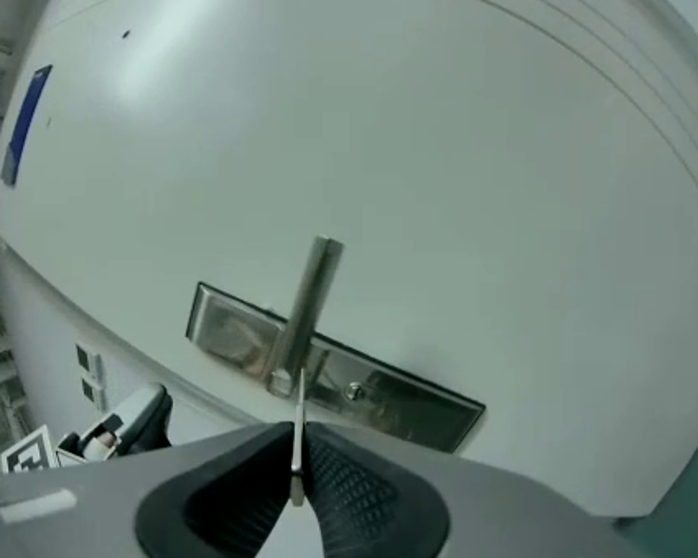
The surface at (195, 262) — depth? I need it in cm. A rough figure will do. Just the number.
23

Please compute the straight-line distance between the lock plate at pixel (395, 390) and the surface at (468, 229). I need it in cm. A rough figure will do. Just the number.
17

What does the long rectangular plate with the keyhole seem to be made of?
It seems to be made of shiny metal.

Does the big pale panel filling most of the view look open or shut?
Shut

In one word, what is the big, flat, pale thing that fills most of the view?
Door

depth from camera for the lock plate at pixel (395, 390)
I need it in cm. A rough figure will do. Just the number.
23

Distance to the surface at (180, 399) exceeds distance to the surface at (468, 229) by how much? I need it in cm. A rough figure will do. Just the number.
12

